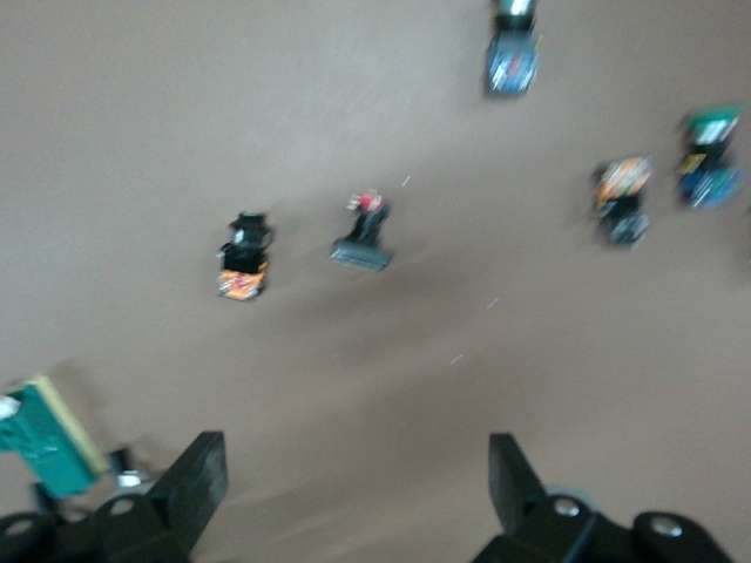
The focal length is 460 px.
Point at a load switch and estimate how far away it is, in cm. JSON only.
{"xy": [47, 440], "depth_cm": 44.2}
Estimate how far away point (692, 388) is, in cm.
47.8
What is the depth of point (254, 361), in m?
0.456
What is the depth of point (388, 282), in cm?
43.7
